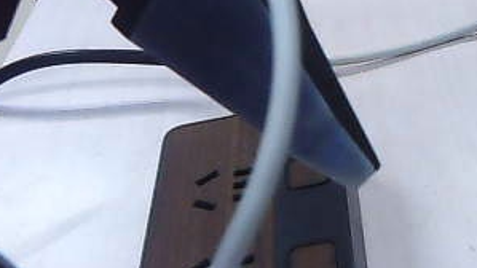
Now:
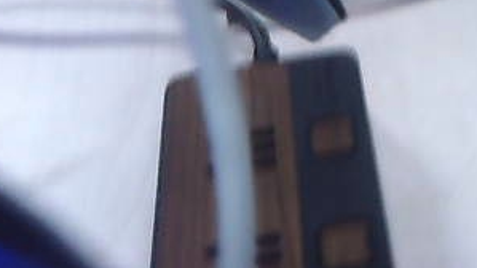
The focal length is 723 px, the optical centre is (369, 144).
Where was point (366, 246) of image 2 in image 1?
[332, 262]
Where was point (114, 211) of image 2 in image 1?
[118, 254]
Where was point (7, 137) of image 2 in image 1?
[29, 197]
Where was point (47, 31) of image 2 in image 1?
[72, 105]
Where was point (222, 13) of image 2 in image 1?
hidden
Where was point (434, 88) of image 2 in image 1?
[416, 132]
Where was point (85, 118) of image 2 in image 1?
[99, 177]
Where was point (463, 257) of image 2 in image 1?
out of view
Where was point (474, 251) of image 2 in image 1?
out of view
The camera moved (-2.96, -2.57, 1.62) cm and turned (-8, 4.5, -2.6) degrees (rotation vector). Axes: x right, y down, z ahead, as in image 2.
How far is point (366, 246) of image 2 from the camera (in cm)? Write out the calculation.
Same point in image 1: (332, 262)
Lens distortion: small
Without the rotation = (332, 262) rotated by (8, -4.5, 2.6) degrees = (272, 157)
Shift in x = 272 − 366 = -94 px
Pixels from centre = 272 − 369 = -97 px
Depth = (focal length × move right − pixels from centre × move ahead) ÷ shift = (723 × (-2.96) − (-97) × 1.62) ÷ (-94) = (-2140.08 − (-157.14)) ÷ (-94) = -1982.94 ÷ (-94) = 21.1 cm
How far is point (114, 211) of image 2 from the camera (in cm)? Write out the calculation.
Same point in image 1: (118, 254)
Lens distortion: small
Without the rotation = (118, 254) rotated by (8, -4.5, 2.6) degrees = (53, 141)
Shift in y = 141 − 211 = -70 px
Pixels from centre = 141 − 144 = -3 px
Depth = (focal length × move down − pixels from centre × move ahead) ÷ shift = (723 × (-2.57) − (-3) × 1.62) ÷ (-70) = (-1858.11 − (-4.86)) ÷ (-70) = -1853.25 ÷ (-70) = 26.5 cm
